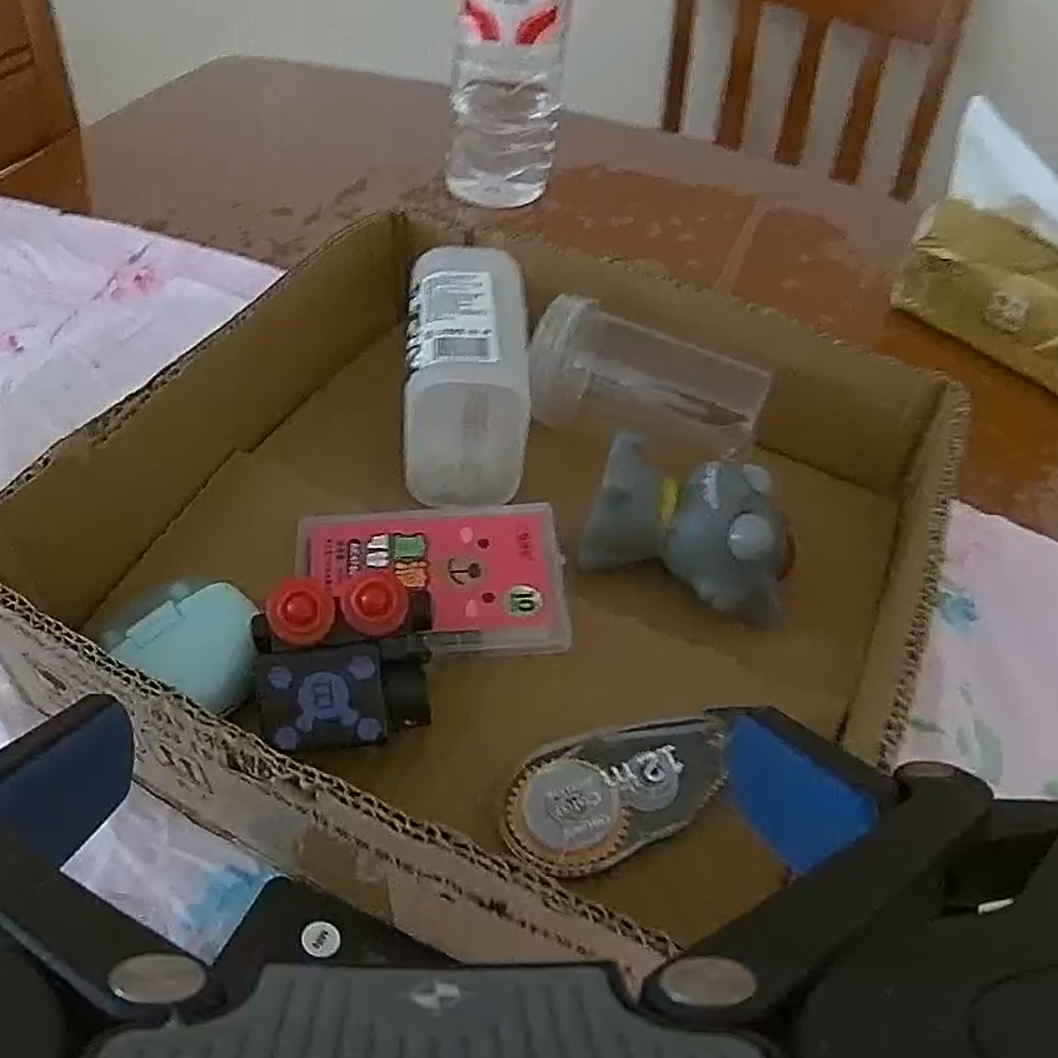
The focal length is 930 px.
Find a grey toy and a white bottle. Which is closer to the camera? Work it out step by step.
Grey toy: at (713, 524), depth: about 28.6 cm
White bottle: at (504, 61), depth: about 46.6 cm
Compare the depths: 28.6 < 46.6
Answer: grey toy
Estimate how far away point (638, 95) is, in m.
1.224
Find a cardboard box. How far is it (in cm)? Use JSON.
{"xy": [275, 423], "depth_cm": 37.0}
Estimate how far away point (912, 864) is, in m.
0.069
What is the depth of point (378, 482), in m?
0.350
